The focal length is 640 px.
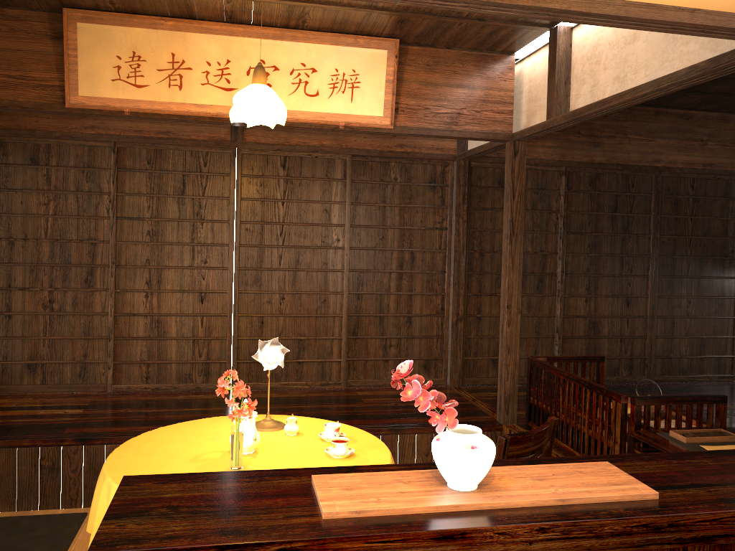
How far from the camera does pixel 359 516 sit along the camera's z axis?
1.70 m

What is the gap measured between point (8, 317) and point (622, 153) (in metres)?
5.44

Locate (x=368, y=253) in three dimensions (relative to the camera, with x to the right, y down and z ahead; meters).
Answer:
(0.01, -0.03, 5.52)

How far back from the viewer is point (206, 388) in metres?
5.22

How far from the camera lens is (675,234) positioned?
6.06 m

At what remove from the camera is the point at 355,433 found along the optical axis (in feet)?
11.0

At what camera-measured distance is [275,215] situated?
5308 mm

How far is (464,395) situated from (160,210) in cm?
292

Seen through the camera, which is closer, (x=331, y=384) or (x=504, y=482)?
(x=504, y=482)

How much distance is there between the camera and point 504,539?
167cm

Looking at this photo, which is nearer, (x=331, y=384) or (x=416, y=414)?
(x=416, y=414)

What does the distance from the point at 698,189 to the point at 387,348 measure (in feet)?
11.0

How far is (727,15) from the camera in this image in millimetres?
2077

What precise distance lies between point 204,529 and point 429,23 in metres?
3.20

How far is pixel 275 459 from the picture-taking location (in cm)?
292

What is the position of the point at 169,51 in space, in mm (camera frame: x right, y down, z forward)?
(-1218, -1264, 3905)

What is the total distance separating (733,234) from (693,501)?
514cm

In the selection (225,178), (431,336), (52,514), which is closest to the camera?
(52,514)

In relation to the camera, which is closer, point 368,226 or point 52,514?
point 52,514

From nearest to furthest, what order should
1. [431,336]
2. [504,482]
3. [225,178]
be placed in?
[504,482], [225,178], [431,336]

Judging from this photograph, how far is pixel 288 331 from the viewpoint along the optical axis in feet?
17.6

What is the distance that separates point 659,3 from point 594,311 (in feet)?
13.7

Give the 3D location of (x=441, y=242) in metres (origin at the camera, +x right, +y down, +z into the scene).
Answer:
(0.65, -0.13, 5.65)
